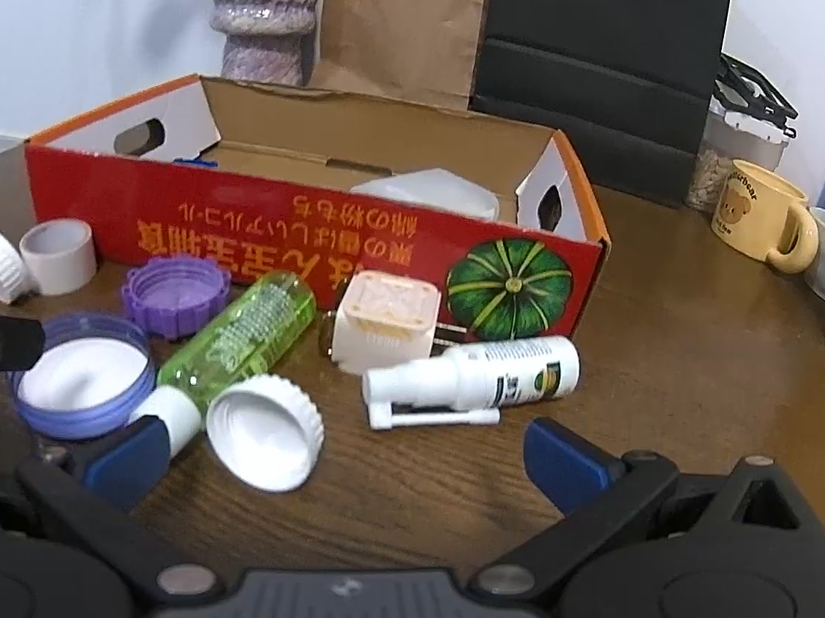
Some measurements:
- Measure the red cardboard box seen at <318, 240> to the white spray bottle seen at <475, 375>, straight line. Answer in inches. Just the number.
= 4.0
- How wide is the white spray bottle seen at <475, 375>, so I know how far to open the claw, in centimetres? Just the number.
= 3.5
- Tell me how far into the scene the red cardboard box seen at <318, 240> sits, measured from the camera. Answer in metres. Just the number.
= 0.265
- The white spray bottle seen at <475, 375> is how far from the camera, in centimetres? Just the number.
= 22.1
